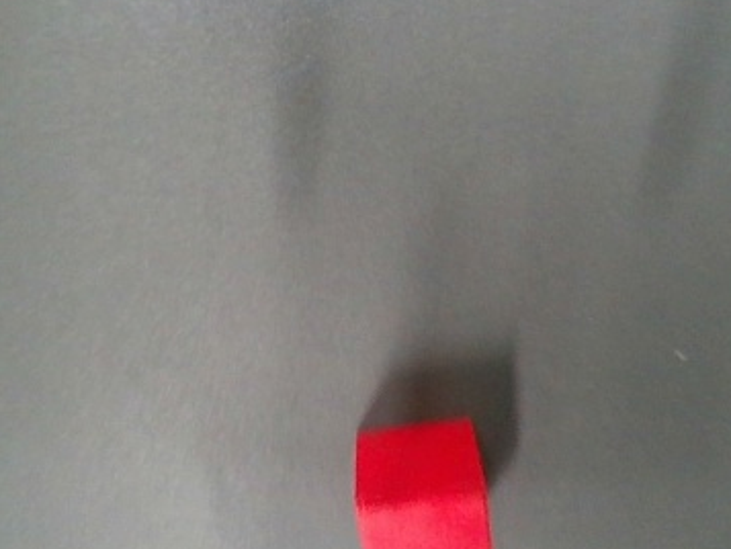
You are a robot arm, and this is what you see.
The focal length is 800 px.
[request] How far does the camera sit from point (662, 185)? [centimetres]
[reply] 21.3 centimetres
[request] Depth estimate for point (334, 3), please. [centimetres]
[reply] 19.8 centimetres
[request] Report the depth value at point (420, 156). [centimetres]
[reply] 21.1 centimetres
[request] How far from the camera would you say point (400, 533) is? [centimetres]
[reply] 20.4 centimetres
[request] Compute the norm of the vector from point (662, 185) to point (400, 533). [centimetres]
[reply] 11.7 centimetres
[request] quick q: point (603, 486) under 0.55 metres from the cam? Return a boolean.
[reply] True
